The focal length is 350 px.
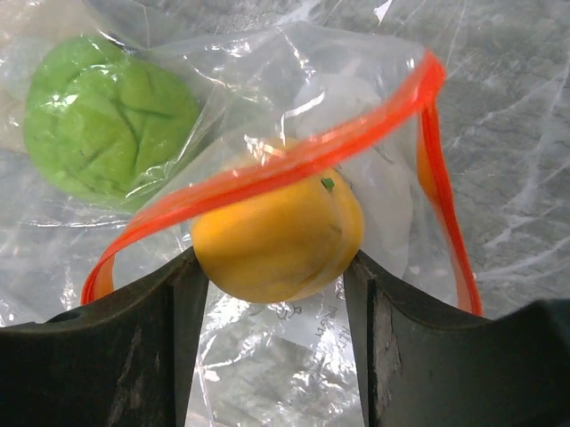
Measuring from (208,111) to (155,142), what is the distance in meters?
0.04

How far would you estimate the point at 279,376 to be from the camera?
18.0cm

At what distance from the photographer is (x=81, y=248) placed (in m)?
0.20

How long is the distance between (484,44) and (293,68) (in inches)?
3.23

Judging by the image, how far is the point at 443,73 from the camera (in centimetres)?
15.1

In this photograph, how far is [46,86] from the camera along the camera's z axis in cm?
13.3

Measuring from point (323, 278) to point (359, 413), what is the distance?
0.09 m

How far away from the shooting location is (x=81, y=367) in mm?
59

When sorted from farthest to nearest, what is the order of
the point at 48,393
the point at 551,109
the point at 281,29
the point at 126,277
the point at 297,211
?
the point at 126,277
the point at 281,29
the point at 551,109
the point at 297,211
the point at 48,393

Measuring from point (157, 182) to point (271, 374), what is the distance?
0.369 feet

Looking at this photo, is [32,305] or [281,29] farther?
[32,305]

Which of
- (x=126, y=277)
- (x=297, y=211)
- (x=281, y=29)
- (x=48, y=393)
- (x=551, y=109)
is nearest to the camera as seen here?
(x=48, y=393)

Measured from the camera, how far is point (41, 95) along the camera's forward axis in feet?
0.44

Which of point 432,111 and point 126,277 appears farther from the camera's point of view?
point 126,277

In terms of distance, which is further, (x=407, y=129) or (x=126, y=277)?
(x=126, y=277)

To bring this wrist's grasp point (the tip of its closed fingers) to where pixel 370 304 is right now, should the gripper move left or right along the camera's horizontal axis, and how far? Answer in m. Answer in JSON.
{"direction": "right", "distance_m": 0.027}

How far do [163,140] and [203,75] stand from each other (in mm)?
48

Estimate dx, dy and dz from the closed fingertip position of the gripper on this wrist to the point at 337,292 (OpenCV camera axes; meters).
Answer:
(0.025, 0.022, 0.020)

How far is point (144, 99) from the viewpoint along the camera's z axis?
0.14 metres

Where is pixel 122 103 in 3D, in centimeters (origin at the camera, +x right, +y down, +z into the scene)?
(-6.5, -4.2, 13.5)

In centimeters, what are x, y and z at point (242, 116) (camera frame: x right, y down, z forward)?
(-2.3, -4.5, 16.7)

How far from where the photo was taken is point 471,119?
5.89 inches

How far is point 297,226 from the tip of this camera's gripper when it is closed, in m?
0.03

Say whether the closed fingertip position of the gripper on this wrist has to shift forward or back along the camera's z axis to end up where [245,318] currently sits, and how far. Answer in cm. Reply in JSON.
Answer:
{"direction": "forward", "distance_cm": 3.2}

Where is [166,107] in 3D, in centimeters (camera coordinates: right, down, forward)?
(-5.2, -4.3, 14.4)

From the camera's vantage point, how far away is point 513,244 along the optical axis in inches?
5.90

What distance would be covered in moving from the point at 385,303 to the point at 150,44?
17.4cm
